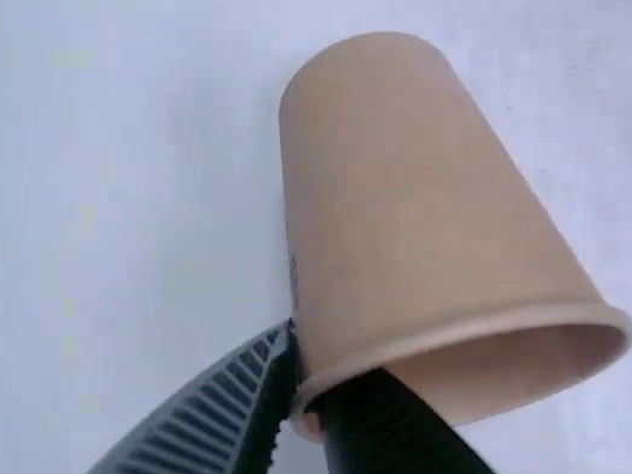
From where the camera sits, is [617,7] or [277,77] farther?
[277,77]

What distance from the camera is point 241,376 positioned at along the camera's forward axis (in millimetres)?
109

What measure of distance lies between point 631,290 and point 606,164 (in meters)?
0.04

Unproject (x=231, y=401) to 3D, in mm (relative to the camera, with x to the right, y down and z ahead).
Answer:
(-16, 31, 102)

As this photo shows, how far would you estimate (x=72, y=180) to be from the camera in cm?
26.4

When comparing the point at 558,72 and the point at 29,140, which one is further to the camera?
the point at 29,140

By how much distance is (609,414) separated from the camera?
15.8 centimetres

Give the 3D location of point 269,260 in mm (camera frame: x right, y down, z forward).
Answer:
(-18, 9, 212)

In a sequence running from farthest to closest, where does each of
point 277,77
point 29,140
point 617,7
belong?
point 29,140, point 277,77, point 617,7

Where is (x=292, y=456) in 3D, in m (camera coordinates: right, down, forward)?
(-0.009, 0.087, 0.214)

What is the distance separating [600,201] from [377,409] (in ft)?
0.32

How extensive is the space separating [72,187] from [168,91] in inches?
2.92

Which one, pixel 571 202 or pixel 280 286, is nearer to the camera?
pixel 571 202

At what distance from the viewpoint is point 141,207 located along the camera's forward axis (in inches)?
9.57

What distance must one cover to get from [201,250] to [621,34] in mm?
167

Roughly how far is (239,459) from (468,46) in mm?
139

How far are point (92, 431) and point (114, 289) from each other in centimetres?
7.6

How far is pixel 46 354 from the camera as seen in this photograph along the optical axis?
28.5cm

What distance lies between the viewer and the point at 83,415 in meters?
0.27

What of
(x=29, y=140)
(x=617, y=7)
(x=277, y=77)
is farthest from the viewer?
(x=29, y=140)

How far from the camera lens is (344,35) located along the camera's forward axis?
19.0 cm

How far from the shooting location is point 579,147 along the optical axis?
0.16 metres

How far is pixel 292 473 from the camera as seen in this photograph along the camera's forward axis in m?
0.21
